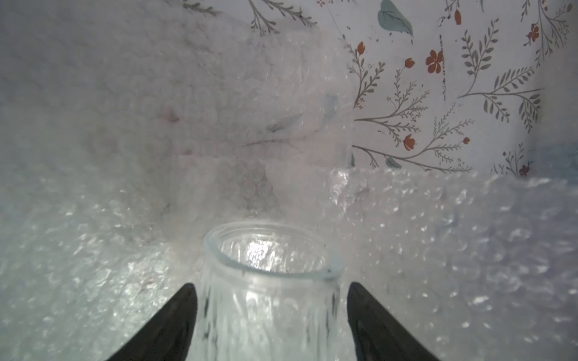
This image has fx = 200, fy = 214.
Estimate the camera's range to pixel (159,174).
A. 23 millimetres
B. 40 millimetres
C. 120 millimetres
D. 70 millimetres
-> C
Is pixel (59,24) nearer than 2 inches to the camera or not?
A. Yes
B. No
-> B
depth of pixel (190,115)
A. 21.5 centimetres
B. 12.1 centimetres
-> B
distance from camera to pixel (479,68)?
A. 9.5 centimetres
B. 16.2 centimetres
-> B
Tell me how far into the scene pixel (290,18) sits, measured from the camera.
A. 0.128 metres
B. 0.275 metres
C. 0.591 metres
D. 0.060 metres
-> A
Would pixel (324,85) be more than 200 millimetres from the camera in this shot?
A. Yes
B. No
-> B
